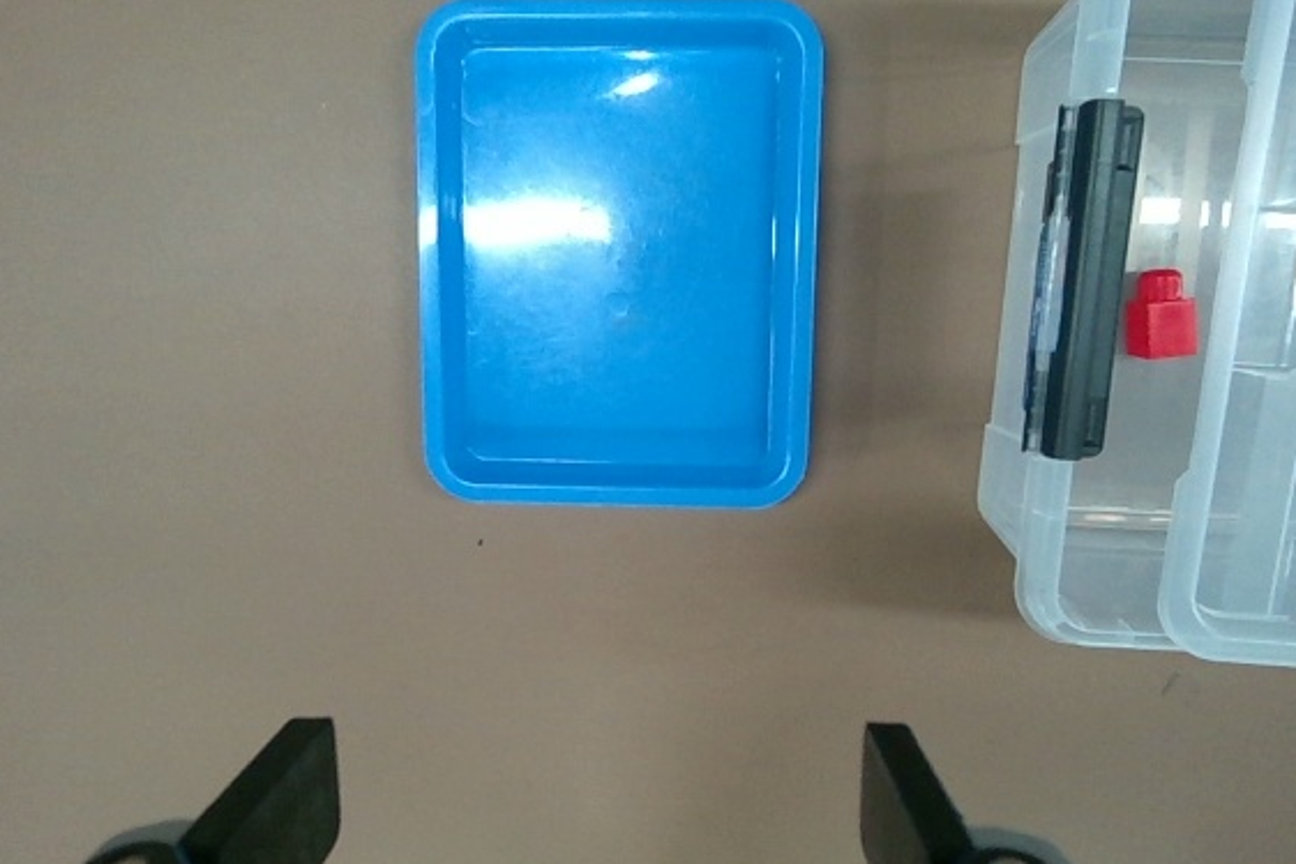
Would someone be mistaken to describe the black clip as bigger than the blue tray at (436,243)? yes
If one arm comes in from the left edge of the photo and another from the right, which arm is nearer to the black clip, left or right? right
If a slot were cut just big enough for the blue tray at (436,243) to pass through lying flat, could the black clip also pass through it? yes
